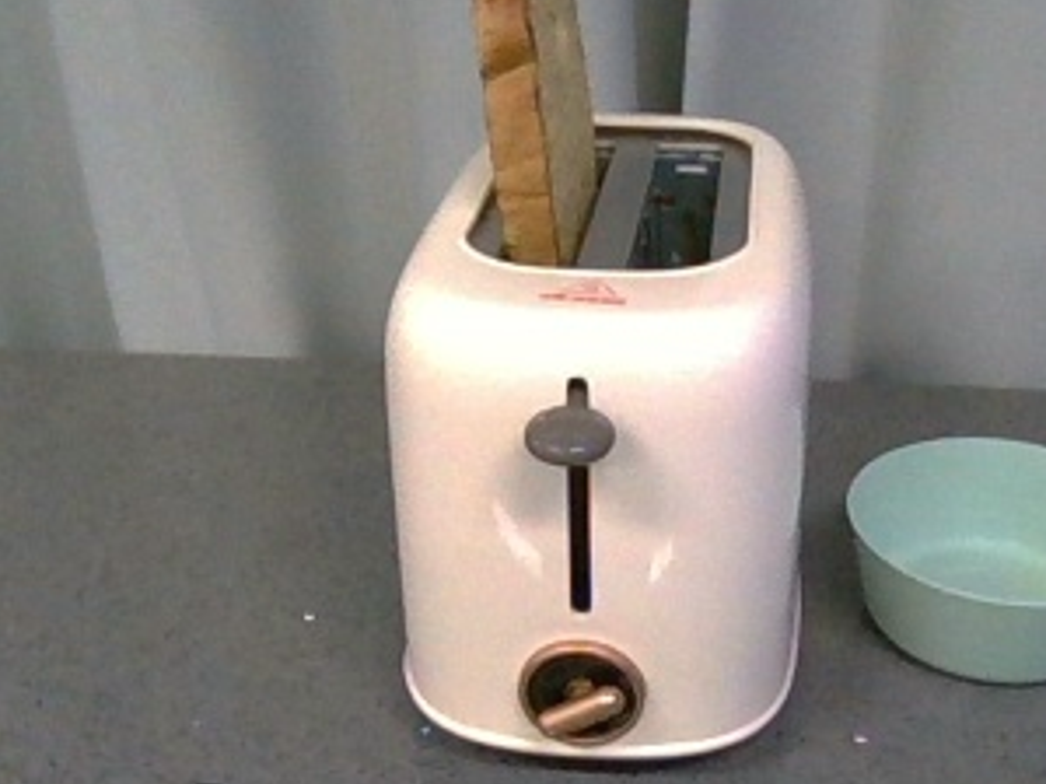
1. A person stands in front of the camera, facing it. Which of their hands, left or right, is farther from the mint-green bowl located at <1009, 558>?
right
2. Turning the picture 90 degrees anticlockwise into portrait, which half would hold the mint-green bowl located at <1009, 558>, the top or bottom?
top
